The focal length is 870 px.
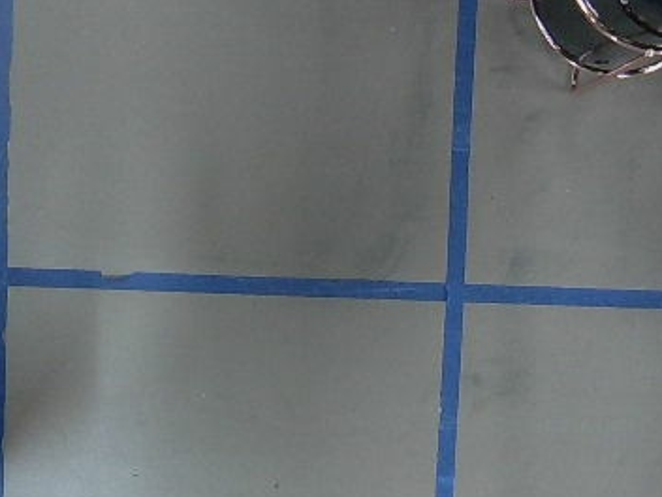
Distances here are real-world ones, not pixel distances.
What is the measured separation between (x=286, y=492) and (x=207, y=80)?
0.225 meters

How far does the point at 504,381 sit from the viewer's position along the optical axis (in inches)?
18.47

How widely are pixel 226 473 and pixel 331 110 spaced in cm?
20.4

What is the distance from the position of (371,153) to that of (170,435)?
18.7 cm

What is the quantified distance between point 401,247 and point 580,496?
170mm

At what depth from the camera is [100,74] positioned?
463 millimetres

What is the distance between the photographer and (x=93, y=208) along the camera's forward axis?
0.465 metres

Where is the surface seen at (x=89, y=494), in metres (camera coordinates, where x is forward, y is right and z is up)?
(0.470, -0.131, -0.134)

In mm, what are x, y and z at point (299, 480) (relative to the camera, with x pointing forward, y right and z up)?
(470, -17, -127)

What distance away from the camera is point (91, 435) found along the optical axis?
46.9 centimetres

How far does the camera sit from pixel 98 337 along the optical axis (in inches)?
18.39

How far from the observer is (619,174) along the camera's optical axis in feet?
1.530

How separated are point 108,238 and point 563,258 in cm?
24.4

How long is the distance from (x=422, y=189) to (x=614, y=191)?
104 millimetres

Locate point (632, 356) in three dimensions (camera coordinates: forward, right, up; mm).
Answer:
(469, 165, -59)

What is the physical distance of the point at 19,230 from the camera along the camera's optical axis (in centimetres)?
46.5

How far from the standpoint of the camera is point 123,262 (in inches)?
18.34

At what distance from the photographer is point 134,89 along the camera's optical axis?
46.3 cm
